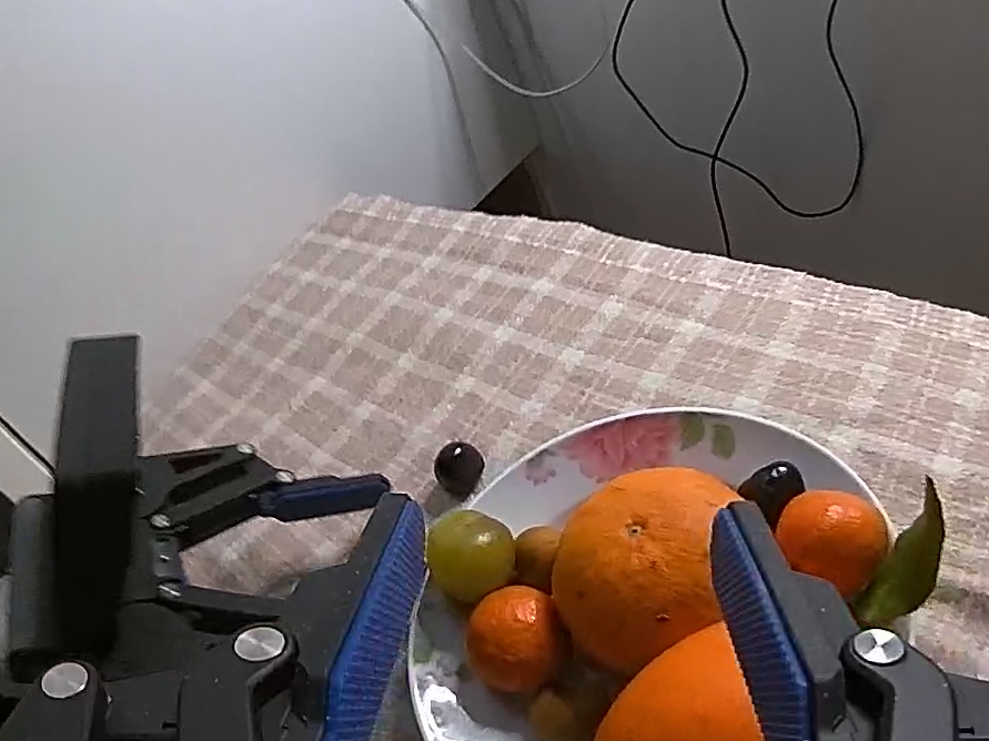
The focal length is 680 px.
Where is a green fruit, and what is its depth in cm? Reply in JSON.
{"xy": [467, 548], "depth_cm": 23.0}
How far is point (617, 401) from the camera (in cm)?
32.8
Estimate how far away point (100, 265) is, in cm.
42.1
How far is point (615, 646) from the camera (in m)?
0.195
